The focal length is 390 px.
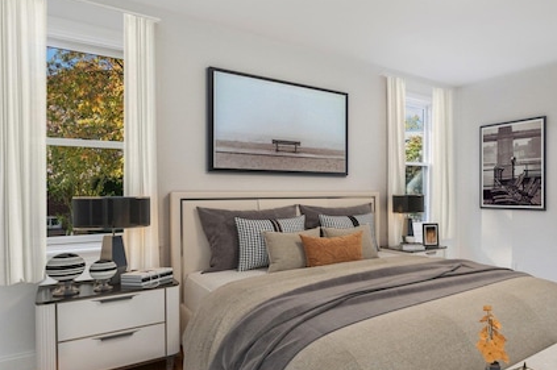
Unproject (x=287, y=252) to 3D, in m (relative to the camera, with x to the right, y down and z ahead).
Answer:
(0.08, 0.48, 2.74)

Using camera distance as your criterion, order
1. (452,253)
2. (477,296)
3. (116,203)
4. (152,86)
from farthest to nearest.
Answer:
(452,253), (152,86), (116,203), (477,296)

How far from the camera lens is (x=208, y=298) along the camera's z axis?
7.46 ft

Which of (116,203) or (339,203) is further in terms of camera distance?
(339,203)

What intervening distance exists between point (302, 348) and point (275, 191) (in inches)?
86.3

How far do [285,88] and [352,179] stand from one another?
1209 mm

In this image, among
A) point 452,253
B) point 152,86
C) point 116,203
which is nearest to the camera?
point 116,203

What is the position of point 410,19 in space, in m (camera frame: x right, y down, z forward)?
(1.09, -1.36, 3.13)

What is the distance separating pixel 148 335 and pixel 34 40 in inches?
80.2

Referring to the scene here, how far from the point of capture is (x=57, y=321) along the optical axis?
231cm

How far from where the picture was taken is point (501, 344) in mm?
1190

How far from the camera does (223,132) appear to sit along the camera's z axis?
11.0ft

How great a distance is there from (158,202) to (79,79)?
1040mm

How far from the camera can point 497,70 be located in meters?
4.32

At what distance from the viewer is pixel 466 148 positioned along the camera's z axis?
4939 mm

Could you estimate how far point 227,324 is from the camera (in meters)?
1.92

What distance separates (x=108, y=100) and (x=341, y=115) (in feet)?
7.06

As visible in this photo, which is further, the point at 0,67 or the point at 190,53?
the point at 190,53

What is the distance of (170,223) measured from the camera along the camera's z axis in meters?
3.06

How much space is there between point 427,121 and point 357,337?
404cm

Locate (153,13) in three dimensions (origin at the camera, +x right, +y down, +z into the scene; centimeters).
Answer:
(-95, -132, 317)

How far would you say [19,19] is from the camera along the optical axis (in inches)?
104

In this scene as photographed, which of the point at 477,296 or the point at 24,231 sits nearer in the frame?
the point at 477,296
